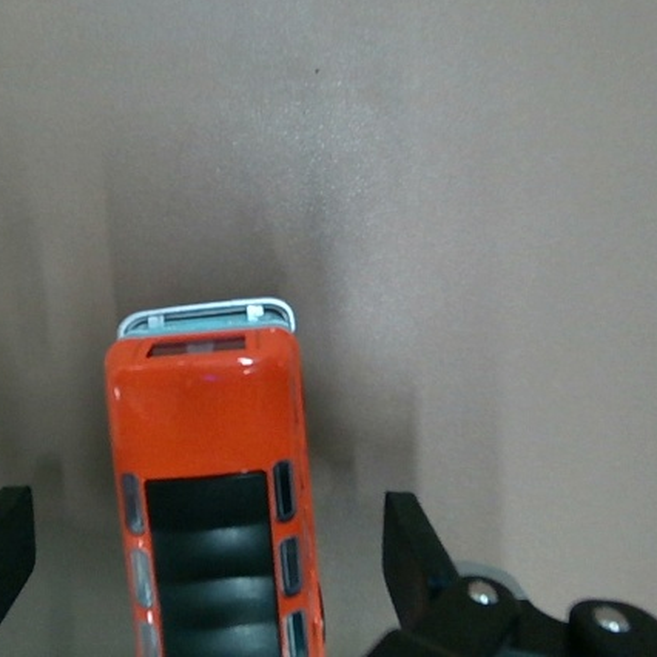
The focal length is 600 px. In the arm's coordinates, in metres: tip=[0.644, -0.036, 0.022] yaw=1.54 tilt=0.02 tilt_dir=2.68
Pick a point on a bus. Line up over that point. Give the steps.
Bus: pixel (215, 495)
Where the gripper would land: (214, 506)
Error right in the picture ~ 0.002 m
Error up in the picture ~ 0.015 m
Picture right, in the arm's axes = (cos(yaw), sin(yaw)) = (cos(1.54), sin(1.54)) = (0.031, 1.000)
Picture up, in the arm's axes = (-sin(yaw), cos(yaw)) = (-1.000, 0.031)
Move = error right * picture right + error up * picture up = 0.002 * (0.031, 1.000) + 0.015 * (-1.000, 0.031) = (-0.015, 0.002) m
Goal = tip + move = (0.644, -0.036) + (-0.015, 0.002) = (0.629, -0.034) m
Length of the move = sqrt((-0.015)**2 + 0.002**2) = 0.015 m
Already lined up (within 0.02 m)? 0.015 < 0.02, so yes
